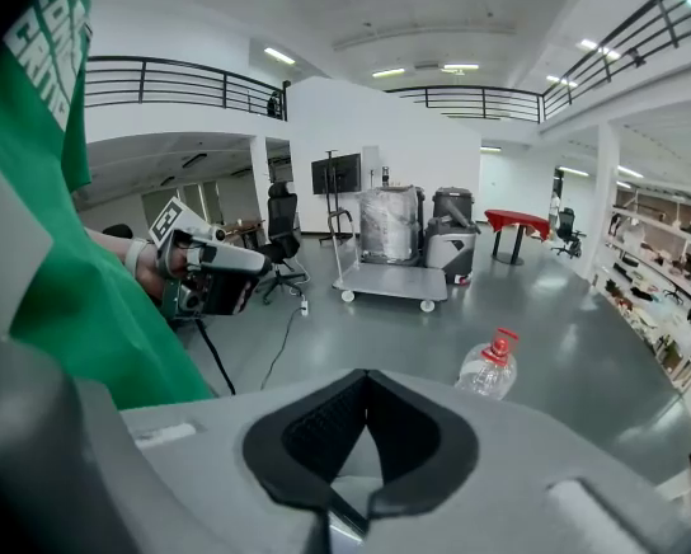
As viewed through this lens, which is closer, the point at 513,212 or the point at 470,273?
the point at 470,273

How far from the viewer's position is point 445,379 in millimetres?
1037

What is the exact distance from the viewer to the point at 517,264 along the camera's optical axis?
2.317 m

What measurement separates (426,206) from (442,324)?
2.442 metres

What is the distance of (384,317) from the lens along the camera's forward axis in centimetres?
169.1

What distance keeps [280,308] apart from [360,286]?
0.868 meters

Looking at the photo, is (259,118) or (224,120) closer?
(224,120)

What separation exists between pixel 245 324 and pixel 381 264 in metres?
1.608

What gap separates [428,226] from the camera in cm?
200.2

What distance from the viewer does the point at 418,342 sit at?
1.359 metres

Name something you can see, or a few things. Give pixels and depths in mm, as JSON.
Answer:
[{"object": "cart", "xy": [391, 283], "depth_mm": 1831}]

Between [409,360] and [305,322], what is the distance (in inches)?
38.08

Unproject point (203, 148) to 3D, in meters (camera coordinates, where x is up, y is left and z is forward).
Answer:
(2.953, 3.369, 3.491)

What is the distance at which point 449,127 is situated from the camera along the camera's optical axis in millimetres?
2469

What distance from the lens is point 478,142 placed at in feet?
7.764

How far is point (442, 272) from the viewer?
6.376ft

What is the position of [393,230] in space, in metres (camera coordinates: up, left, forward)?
(0.536, -0.543, 2.132)

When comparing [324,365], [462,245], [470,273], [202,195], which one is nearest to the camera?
[324,365]
